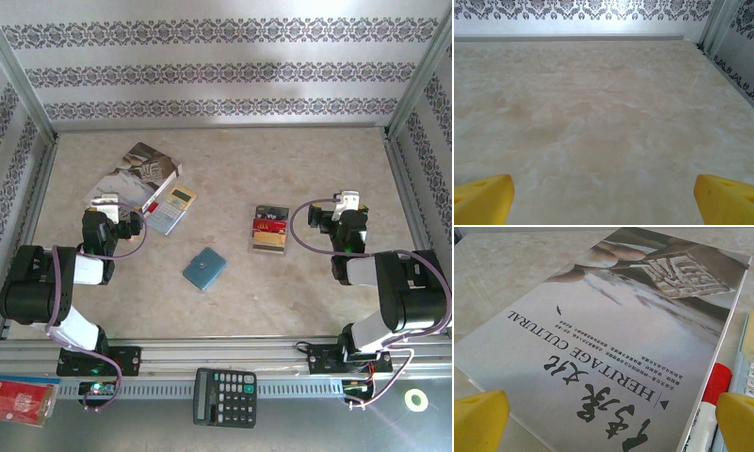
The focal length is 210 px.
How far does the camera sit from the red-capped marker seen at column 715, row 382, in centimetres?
16.1 centimeters
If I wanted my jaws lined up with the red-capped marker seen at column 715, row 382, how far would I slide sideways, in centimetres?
8.1 centimeters right
